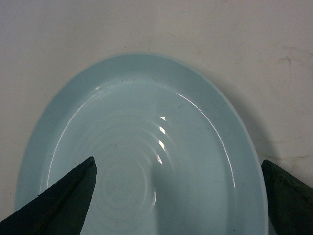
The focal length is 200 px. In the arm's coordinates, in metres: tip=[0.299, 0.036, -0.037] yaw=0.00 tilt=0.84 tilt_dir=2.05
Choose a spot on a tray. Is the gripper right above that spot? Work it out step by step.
Tray: at (142, 157)
Going straight down, the gripper lands at: (187, 164)
Offset right in the image ≈ -0.032 m
Offset up in the image ≈ 0.004 m
Image right, in the arm's axes = (cos(yaw), sin(yaw)) = (cos(0.00), sin(0.00)) = (1.000, 0.000)
Image up, in the arm's axes = (-sin(yaw), cos(yaw)) = (0.000, 1.000)
Move = offset right × image right + offset up × image up = -0.032 × (1.000, 0.000) + 0.004 × (0.000, 1.000) = (-0.032, 0.004) m
New position = tip + move = (0.299, 0.036) + (-0.032, 0.004) = (0.267, 0.040) m
Distance to move = √((-0.032)² + 0.004²) = 0.032 m
Lined up (within 0.02 m)? 0.032 ≥ 0.02, so no
